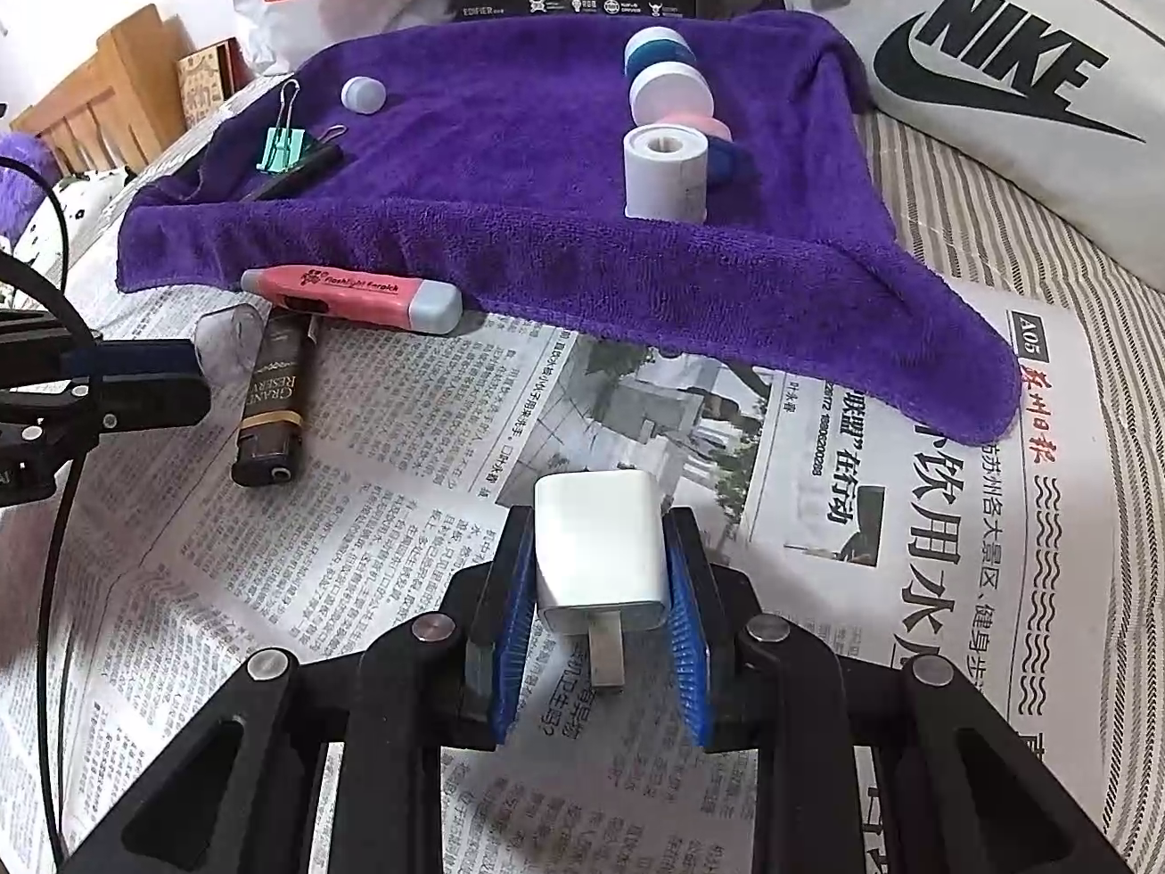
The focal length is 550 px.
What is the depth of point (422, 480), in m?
0.141
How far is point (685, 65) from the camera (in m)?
0.206
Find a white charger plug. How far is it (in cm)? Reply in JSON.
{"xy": [602, 580], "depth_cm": 9.8}
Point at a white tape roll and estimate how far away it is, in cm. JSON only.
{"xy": [667, 161], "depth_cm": 16.6}
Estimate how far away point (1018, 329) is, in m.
0.146
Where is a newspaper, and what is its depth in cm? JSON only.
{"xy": [884, 535], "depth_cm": 12.0}
